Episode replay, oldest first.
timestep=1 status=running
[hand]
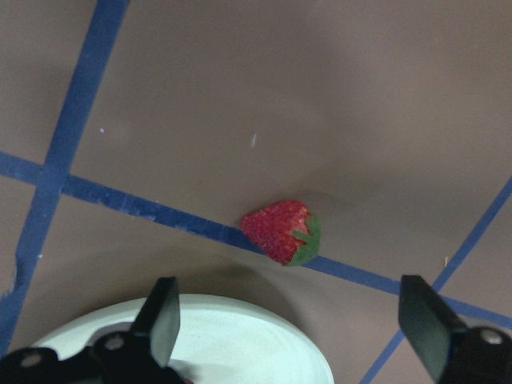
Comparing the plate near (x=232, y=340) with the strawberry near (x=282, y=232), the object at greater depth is the plate.
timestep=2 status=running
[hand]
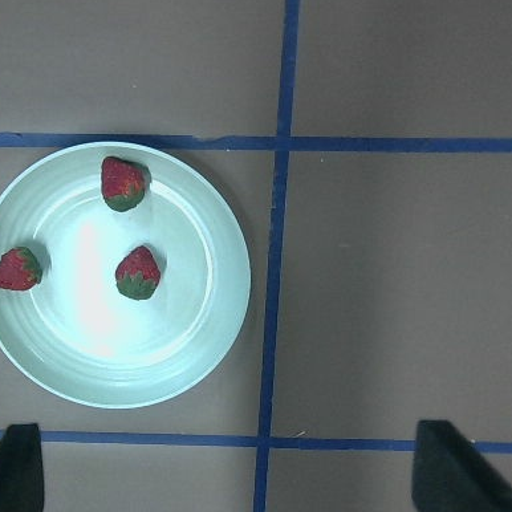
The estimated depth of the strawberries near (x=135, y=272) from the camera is 17.0in.
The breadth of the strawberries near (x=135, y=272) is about 1.3in.
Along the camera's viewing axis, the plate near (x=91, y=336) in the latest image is 18.7in out.
